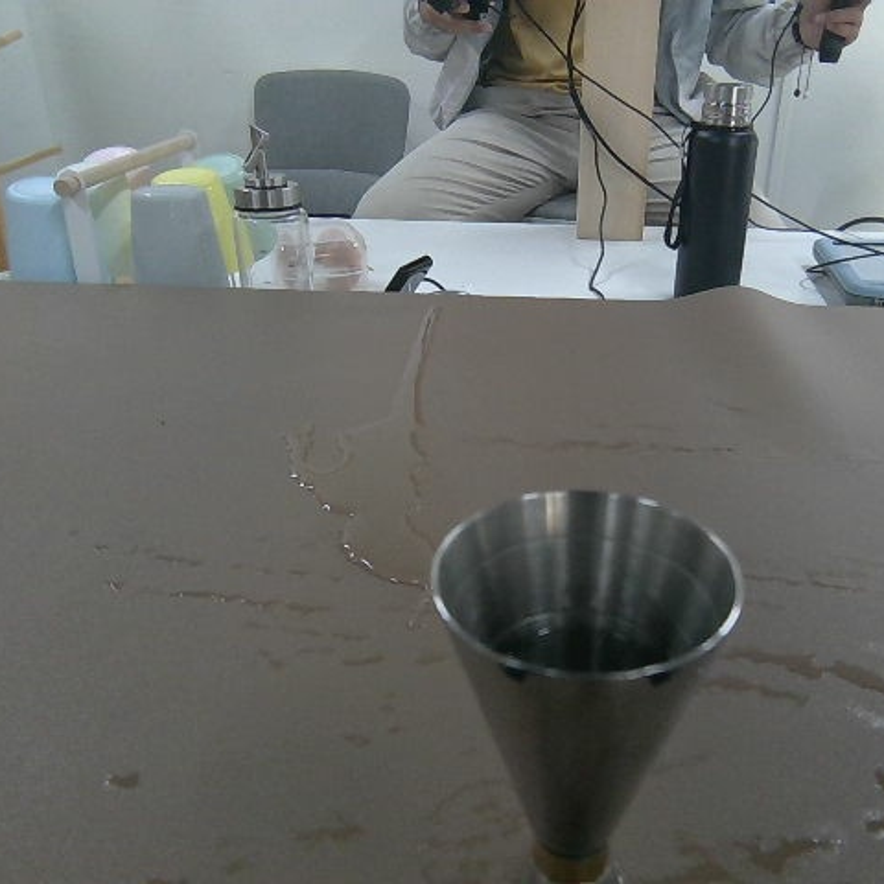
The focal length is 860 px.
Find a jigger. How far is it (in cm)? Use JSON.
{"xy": [584, 603], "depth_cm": 15.3}
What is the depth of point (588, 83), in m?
1.116
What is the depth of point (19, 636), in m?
0.291
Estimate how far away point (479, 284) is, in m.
1.007
